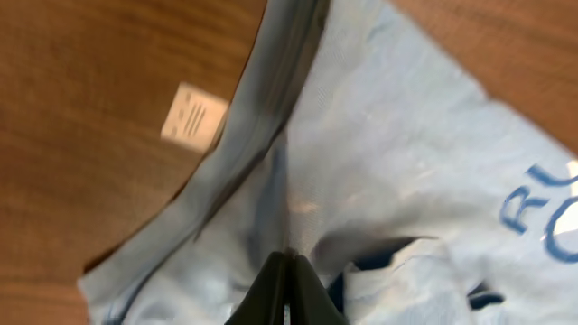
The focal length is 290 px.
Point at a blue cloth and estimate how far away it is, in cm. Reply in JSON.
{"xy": [379, 153], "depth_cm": 15.0}
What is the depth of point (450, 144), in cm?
15.5
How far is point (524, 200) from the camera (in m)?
0.17
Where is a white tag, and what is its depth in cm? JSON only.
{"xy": [194, 112], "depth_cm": 13.7}
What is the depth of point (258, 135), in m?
0.14
